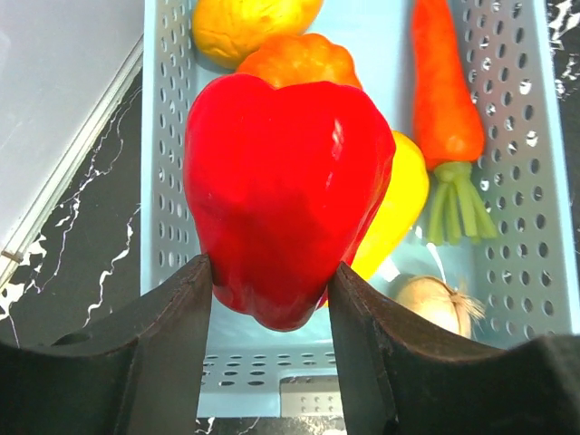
Question: In this picture, how far from the camera is the red pepper at [289, 147]? I need it in centimeters. Spell it out.
Answer: Ten centimetres.

Question: Tell me the along-axis distance from the gripper's tips to the carrot. I need it in centimeters. Spell it out.
Answer: Eleven centimetres.

Question: how much left or right till im lined up with the carrot
I need it in centimeters. Spell it out.
Answer: Right: eleven centimetres.

Question: how far till the fingertips are even with the basket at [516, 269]
I need it in centimeters. Spell it out.
Answer: Four centimetres.

Question: Quick one: lateral offset from the jaws to the basket? I need it in centimeters. Spell it out.
Answer: Right: fourteen centimetres.

